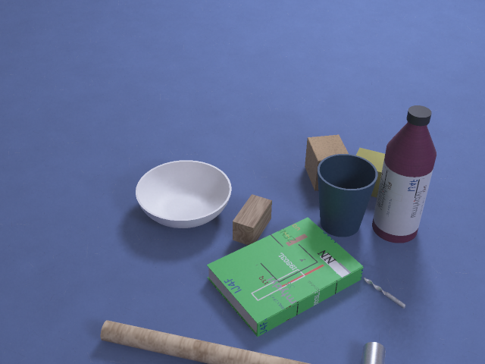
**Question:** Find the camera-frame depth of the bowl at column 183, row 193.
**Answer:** Around 100.6 cm.

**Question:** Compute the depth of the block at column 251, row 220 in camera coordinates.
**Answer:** Around 91.1 cm.

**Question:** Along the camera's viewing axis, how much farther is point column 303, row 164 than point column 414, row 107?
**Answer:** Around 24.2 cm.

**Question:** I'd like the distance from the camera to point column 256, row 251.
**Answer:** Around 87.8 cm.

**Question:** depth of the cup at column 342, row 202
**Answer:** Around 88.5 cm.

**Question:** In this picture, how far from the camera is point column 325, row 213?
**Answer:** Around 92.2 cm.

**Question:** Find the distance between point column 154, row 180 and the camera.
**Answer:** Around 99.4 cm.

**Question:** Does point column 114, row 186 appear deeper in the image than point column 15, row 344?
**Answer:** Yes.

